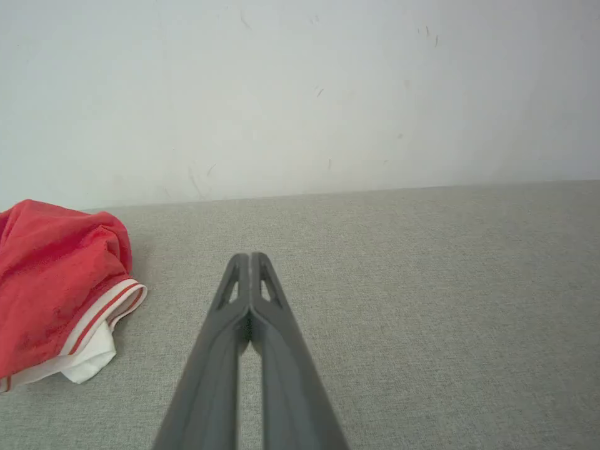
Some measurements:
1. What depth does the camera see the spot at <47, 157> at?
50.4 cm.
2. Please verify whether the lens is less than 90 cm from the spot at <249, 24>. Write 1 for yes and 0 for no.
1
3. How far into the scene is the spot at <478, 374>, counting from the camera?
23.7 cm.
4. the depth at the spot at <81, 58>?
42.8 cm.
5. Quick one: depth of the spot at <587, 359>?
25.1 cm.
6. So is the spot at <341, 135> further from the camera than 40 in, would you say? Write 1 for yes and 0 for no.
0
